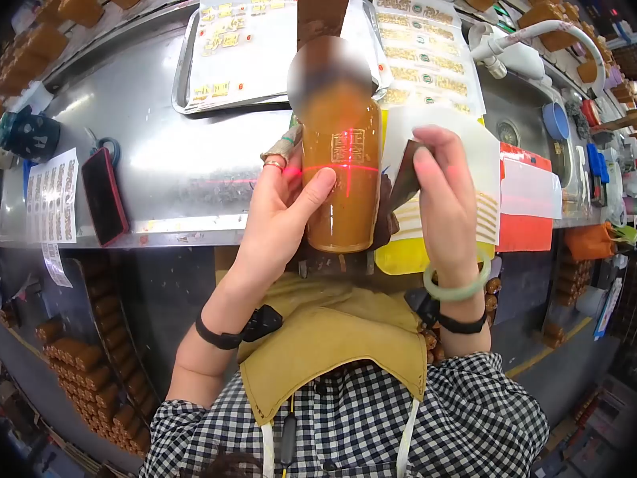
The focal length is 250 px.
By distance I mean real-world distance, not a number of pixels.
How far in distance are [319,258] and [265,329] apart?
12.2cm

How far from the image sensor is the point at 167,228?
1.083 ft

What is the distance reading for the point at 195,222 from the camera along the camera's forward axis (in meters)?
0.335

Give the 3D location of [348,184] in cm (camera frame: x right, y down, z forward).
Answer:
(2.8, -5.1, 22.4)

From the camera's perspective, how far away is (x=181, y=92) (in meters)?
0.301

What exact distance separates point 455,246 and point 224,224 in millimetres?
300

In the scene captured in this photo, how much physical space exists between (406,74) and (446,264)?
1.106 ft

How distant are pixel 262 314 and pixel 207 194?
0.190 metres

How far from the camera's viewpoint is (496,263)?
2.698ft

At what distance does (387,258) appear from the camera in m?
0.349

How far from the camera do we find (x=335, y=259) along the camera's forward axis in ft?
1.126

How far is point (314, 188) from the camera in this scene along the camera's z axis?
0.695ft

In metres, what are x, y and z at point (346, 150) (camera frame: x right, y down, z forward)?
(0.025, -0.080, 0.211)

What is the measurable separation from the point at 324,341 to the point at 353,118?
0.214 m

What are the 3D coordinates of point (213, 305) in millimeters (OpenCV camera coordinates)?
(-112, 72, 237)

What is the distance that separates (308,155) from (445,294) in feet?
0.641

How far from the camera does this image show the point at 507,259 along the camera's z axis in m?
1.017

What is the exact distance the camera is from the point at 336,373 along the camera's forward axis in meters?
0.231
